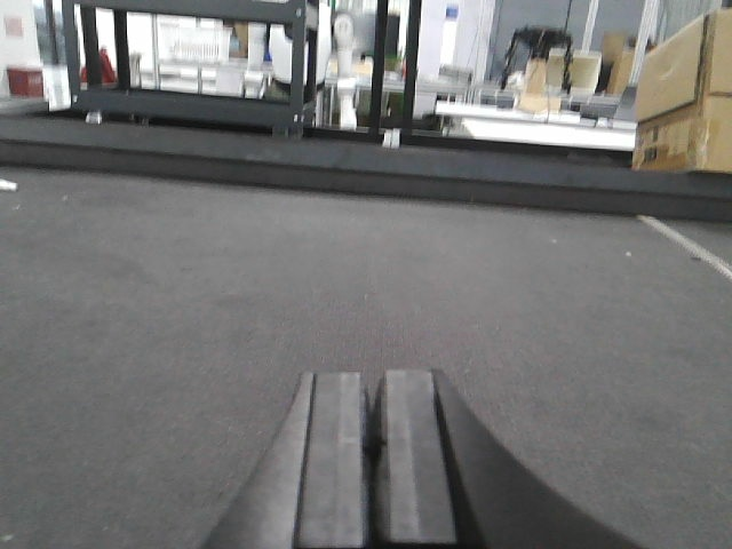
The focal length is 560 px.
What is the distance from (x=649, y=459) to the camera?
14.93 inches

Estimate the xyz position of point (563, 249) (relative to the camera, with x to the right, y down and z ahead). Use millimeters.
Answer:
(269, -8, 774)

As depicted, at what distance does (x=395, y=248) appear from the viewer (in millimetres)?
733

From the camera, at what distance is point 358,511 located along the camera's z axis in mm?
77

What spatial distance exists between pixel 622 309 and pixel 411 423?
57.3 cm

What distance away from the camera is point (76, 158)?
990 mm

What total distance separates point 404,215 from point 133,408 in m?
0.567

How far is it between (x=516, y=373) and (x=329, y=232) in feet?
1.247

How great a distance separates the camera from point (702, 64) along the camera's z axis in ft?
3.018

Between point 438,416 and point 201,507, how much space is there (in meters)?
0.260

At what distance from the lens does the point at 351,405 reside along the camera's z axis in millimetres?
99

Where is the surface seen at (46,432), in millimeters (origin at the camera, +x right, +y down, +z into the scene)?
(-200, 111, 358)

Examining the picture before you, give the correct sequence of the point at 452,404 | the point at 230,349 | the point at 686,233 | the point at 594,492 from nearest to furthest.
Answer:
the point at 452,404
the point at 594,492
the point at 230,349
the point at 686,233

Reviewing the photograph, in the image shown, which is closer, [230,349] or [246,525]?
[246,525]

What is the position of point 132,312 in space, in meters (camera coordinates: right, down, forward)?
(-0.212, 0.052, 0.517)

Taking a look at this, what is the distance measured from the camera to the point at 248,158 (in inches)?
38.28

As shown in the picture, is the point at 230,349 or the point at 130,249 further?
the point at 130,249

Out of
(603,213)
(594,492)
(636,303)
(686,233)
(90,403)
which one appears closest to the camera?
(594,492)

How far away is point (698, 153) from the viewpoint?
940 mm

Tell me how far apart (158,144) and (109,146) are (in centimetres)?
8.6

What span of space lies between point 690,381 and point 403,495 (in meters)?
0.480

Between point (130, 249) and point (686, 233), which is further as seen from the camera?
point (686, 233)

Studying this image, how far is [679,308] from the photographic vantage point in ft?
2.025
